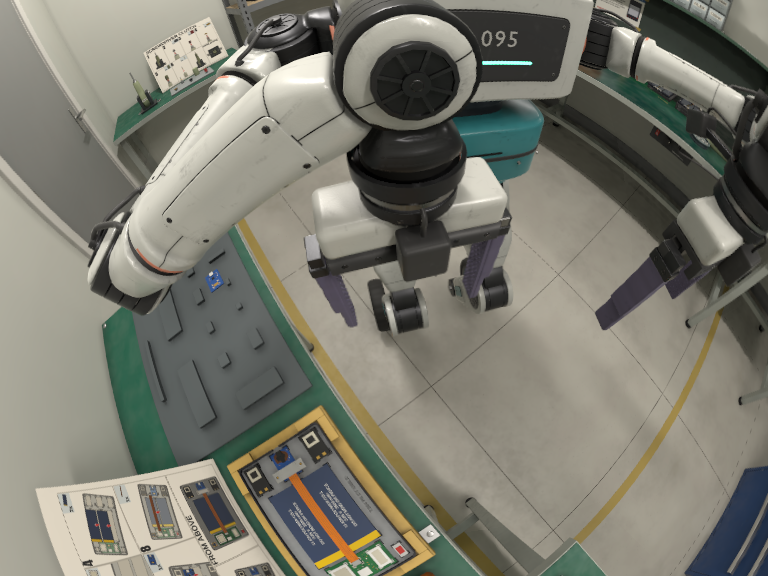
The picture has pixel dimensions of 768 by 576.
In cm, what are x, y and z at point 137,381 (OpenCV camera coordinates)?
(-49.9, 18.9, 48.7)

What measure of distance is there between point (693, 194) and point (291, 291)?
261.1cm

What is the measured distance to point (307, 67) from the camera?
117 millimetres

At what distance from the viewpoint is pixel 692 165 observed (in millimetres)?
1250

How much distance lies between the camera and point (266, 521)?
360 mm

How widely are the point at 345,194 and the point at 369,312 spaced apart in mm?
1157

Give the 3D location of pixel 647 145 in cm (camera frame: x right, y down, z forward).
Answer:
(181.8, -98.3, 149.4)

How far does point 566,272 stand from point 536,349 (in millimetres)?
434

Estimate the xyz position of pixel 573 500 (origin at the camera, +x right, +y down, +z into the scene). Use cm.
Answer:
(74.4, 83.5, 89.1)

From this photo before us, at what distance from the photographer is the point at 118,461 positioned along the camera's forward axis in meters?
0.379

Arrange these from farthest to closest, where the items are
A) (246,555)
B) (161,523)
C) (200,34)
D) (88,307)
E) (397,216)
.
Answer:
(200,34) → (88,307) → (246,555) → (161,523) → (397,216)

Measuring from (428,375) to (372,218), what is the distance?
3.596ft

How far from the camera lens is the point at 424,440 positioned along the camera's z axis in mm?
1085

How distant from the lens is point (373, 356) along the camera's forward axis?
49.46 inches

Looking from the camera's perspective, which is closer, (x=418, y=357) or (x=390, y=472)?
(x=390, y=472)

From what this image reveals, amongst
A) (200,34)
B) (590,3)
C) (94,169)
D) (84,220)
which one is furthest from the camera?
(200,34)

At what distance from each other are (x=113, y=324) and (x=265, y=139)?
0.741 meters

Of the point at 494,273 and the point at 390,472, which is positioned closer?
the point at 390,472

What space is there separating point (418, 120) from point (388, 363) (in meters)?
1.179

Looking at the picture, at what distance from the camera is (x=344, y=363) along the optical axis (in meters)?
1.252

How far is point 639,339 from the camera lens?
1.150 meters

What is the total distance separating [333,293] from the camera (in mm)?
272

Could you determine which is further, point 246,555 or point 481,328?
point 481,328
